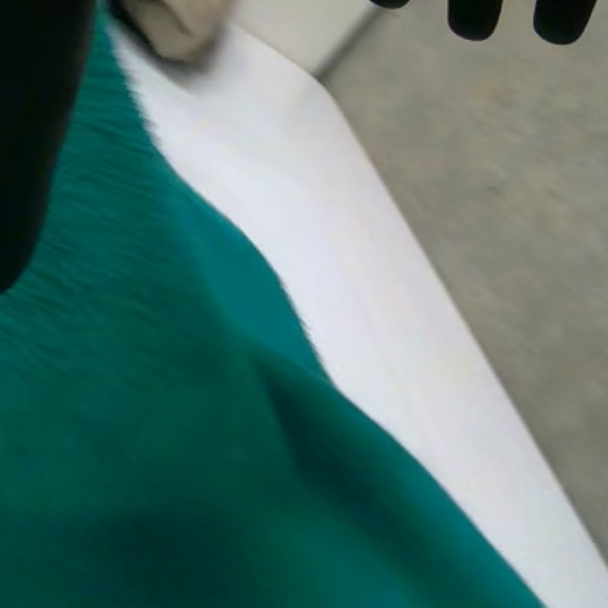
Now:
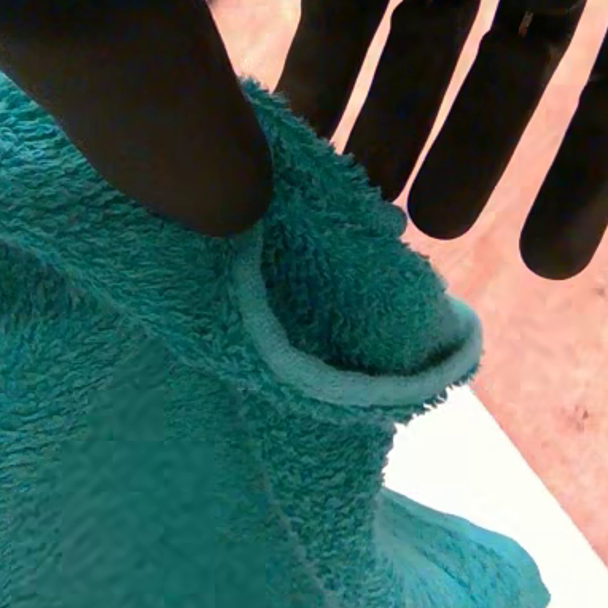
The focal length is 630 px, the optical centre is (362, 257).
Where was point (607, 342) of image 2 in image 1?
out of view
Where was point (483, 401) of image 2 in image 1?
out of view
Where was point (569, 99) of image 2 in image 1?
out of view
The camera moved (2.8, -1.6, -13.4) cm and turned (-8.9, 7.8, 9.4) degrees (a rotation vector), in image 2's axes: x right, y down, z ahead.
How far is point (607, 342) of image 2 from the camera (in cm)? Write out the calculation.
In image 1: out of view, so can't triangulate
Estimated depth: about 58.1 cm
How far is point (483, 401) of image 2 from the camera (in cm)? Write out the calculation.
In image 1: out of view, so can't triangulate
Estimated depth: about 64.9 cm
